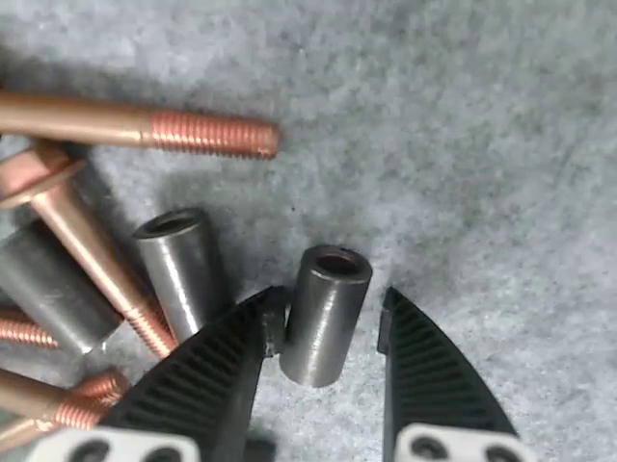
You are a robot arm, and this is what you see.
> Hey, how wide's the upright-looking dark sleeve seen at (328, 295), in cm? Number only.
1.7
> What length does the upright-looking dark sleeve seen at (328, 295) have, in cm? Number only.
3.8
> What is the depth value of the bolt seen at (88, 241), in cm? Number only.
10.6
